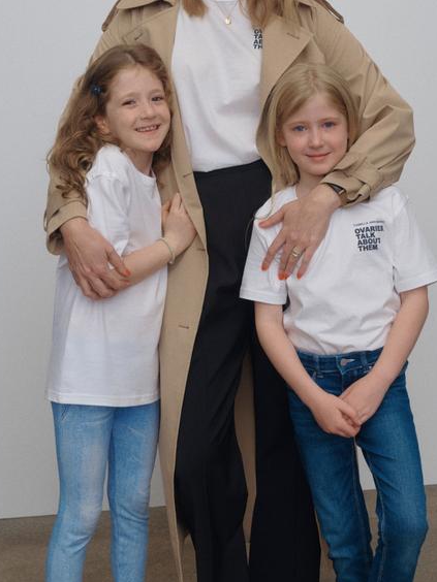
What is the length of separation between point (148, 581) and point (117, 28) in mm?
1506

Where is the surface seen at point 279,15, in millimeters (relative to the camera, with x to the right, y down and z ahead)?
(136, -613, 2160)

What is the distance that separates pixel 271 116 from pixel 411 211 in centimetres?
36

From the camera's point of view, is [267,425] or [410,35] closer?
[267,425]

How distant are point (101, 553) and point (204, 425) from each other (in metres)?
1.03

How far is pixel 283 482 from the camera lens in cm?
224

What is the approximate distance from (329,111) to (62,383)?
0.79 metres

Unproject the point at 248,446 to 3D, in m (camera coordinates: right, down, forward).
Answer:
(0.07, 0.36, 2.25)

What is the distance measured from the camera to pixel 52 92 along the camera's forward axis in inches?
125

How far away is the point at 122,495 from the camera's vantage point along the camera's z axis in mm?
2168

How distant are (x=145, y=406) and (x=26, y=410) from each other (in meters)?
1.30

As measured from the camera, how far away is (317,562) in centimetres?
229

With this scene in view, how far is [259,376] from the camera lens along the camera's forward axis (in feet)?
7.20

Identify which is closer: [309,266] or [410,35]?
[309,266]

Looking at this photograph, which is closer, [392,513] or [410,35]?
[392,513]

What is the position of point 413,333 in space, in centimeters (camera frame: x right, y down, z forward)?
(39, 9, 197)

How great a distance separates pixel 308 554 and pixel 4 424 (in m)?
1.43

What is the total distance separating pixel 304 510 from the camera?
2.25m

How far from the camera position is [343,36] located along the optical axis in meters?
2.22

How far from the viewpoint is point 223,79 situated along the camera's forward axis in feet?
6.98

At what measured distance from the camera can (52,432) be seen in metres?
3.36
